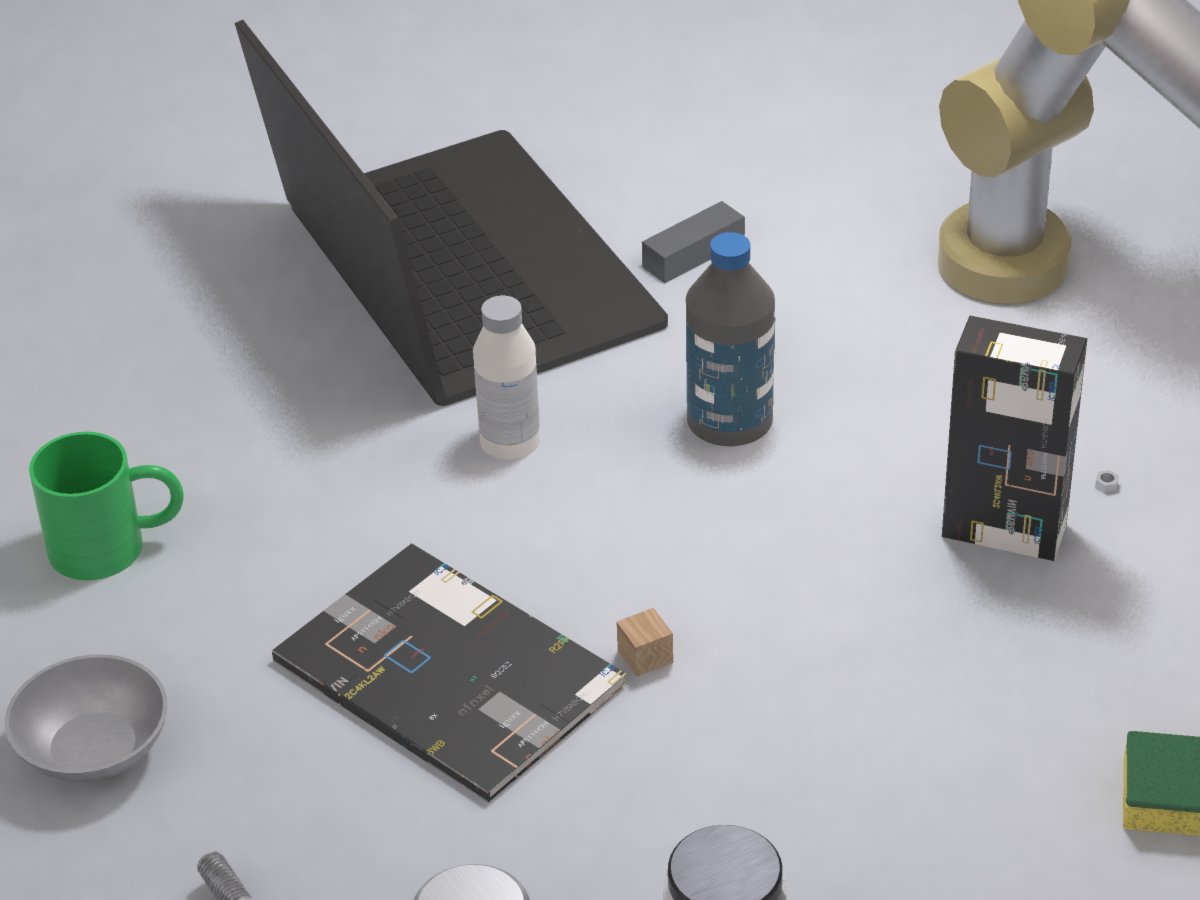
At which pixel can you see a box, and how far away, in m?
(1012, 436), 2.022 m

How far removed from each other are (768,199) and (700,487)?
37.5 centimetres

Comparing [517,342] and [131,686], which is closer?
[131,686]

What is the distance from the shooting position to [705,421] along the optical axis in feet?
7.169

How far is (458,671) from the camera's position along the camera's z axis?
2004 millimetres

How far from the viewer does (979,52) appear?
8.514 ft

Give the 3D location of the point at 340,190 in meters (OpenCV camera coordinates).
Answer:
(-0.205, -0.205, 2.210)

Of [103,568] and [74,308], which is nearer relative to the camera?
[103,568]

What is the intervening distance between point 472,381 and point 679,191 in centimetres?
31.6

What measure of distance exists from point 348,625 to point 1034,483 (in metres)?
0.510

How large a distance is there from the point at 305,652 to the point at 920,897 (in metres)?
0.481

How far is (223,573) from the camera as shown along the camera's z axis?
210.3 centimetres

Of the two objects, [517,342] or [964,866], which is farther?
[517,342]

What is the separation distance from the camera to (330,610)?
205.4cm

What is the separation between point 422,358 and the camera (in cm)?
220.6

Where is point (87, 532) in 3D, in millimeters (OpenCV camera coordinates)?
(-378, 61, 2070)

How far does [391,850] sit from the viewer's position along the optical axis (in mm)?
1896

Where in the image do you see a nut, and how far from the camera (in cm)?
(1109, 484), 213.6 cm

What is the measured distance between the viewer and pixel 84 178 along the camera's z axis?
2486mm
